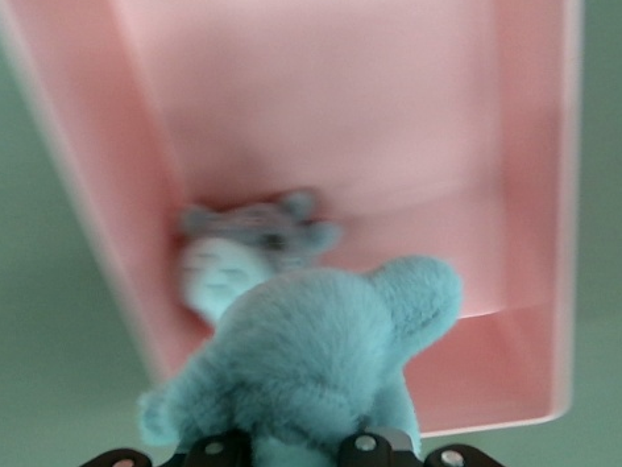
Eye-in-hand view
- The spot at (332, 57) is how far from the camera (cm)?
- The camera is 30.9 centimeters from the spot at (332, 57).
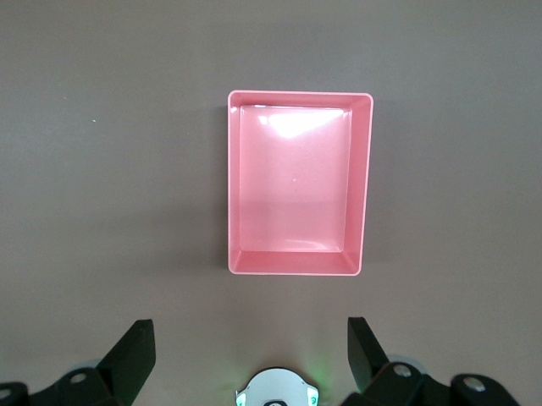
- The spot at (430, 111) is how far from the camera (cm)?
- The camera is 63.3 centimeters from the spot at (430, 111).
